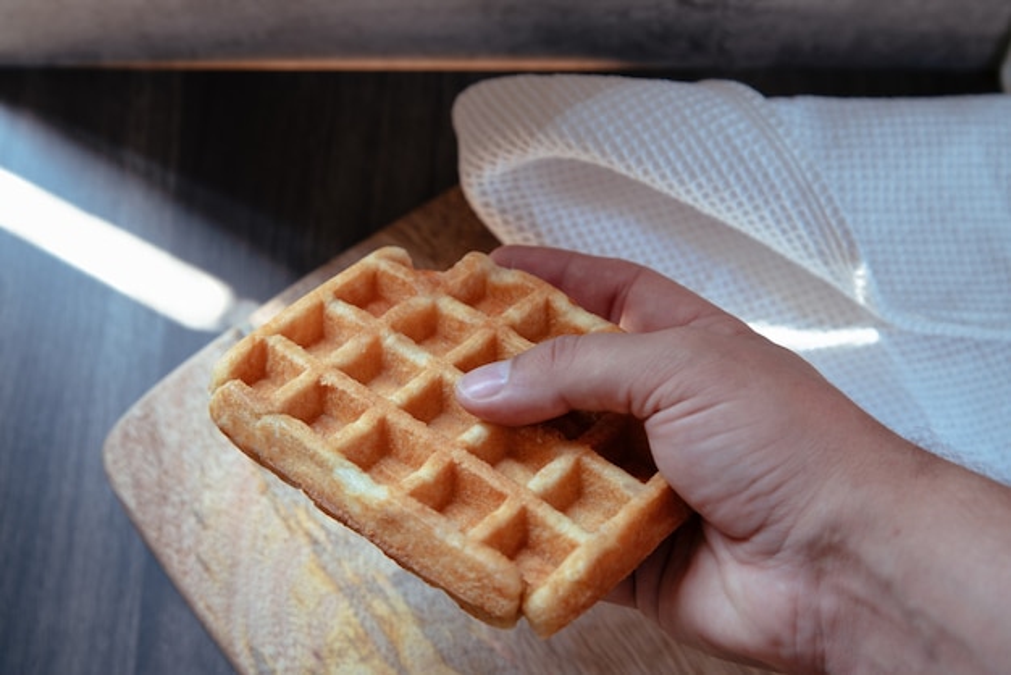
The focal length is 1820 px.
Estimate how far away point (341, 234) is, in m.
0.63
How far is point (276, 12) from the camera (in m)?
0.65
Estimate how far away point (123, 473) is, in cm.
56.9
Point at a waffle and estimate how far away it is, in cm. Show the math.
Position in the image: (436, 454)
Edges: (272, 322), (637, 564)
Apparent span = sqrt((637 - 272)^2 + (564 - 322)^2) = 438 px
True span ≈ 11.5 cm
Distance from the camera = focal length * true span / apparent span = 1820 * 11.5 / 438 = 47.8 cm
